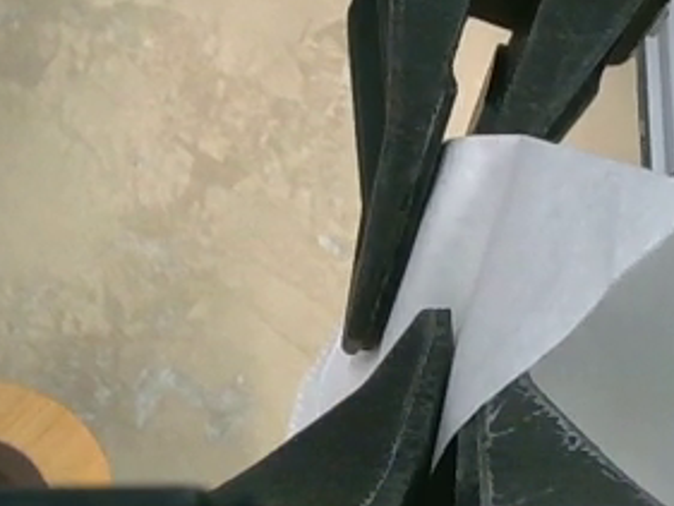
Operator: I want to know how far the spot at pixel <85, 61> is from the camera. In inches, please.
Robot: 22.9in
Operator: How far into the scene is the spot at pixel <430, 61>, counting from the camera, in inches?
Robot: 5.6in
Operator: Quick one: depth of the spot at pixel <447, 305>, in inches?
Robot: 5.5in
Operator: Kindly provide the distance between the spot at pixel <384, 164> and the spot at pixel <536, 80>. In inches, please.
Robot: 1.1in
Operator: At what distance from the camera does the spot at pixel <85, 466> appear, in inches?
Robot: 13.6in
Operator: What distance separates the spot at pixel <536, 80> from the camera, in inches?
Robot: 5.6in
